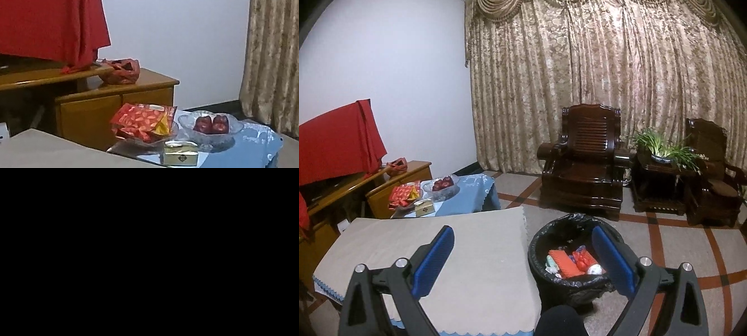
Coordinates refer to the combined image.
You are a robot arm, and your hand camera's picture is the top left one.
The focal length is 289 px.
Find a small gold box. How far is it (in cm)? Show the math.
Location: (179, 154)
Edge pixels: (161, 153), (198, 154)
Apparent span = √((198 − 161)² + (154 − 153)²) = 37 px
Real span ≈ 12.9 cm
Distance from the camera = focal length × real span / apparent span = 289 × 12.9 / 37 = 100.8 cm
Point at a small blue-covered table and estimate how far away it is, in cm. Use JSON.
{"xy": [242, 158], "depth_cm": 103.5}
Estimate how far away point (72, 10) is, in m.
1.505
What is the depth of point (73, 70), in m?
1.535
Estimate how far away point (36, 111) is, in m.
1.737
